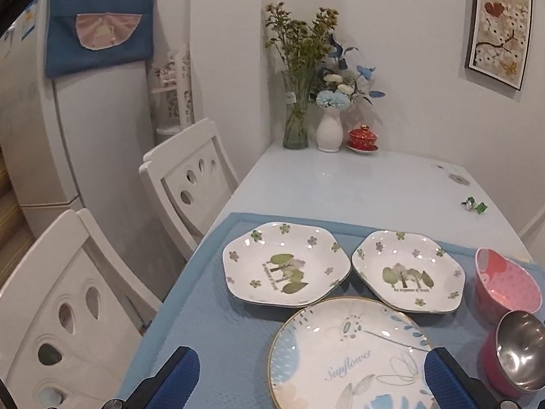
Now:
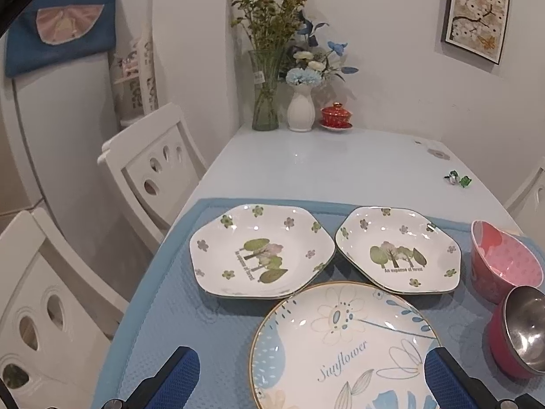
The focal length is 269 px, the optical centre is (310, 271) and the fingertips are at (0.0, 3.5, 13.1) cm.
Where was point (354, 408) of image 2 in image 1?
[354, 406]
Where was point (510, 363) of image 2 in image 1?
[500, 382]
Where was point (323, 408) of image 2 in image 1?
[327, 403]
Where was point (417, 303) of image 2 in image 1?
[420, 320]
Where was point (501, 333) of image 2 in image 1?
[493, 353]
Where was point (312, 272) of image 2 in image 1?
[329, 287]
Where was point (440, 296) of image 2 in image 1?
[443, 316]
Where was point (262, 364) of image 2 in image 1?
[279, 362]
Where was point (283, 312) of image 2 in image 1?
[301, 319]
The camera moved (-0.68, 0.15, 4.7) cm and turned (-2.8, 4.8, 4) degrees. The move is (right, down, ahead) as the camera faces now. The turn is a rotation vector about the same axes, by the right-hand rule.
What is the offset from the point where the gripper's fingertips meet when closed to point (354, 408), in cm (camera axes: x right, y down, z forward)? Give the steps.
Match in image 1: (354, 406)
Lens distortion: significant, but it mostly cancels in the depth
Corrected for the turn = (354, 406) rotated by (2.8, -4.8, -4) degrees = (339, 386)
Shift in y = 386 - 408 = -22 px
Pixels from centre = 386 - 271 = 115 px
Depth = (focal length × move down - pixels from centre × move ahead) / shift = (269 × 0.15 - 115 × 4.7) / (-22) = (40.35 - 540.5) / (-22) = -500.15 / (-22) = 22.7 cm
Right of the camera ≈ 4.2 cm
Down from the camera ≈ 12.9 cm
Offset = (right, down, depth) - fingertips = (4.2, 12.9, 22.7) - (0.0, 3.5, 13.1) = (4.2, 9.4, 9.6) cm
Would closing now pinch that exact spot? no
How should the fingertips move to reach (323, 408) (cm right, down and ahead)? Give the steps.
Match in image 1: (327, 403)
Lens distortion: significant, but it mostly cancels in the depth
Corrected for the turn = (327, 403) rotated by (2.8, -4.8, -4) degrees = (313, 386)
Shift in y = 386 - 408 = -22 px
Pixels from centre = 386 - 271 = 115 px
Depth = (focal length × move down - pixels from centre × move ahead) / shift = (269 × 0.15 - 115 × 4.7) / (-22) = (40.35 - 540.5) / (-22) = -500.15 / (-22) = 22.7 cm
Right of the camera ≈ 1.3 cm
Down from the camera ≈ 12.8 cm
Offset = (right, down, depth) - fingertips = (1.3, 12.8, 22.7) - (0.0, 3.5, 13.1) = (1.3, 9.3, 9.6) cm
Would closing now pinch that exact spot? no
